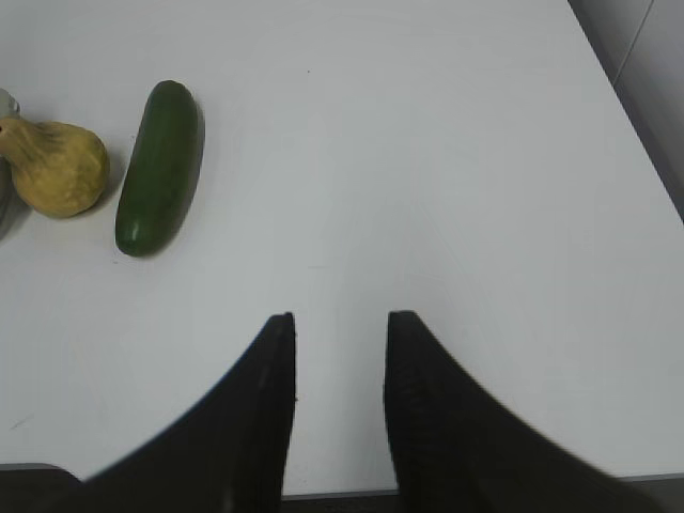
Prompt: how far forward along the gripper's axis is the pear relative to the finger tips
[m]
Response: 0.280 metres

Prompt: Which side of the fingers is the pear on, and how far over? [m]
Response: left: 0.200 metres

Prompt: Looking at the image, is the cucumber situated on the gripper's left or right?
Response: left

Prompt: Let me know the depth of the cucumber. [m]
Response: 0.408 metres

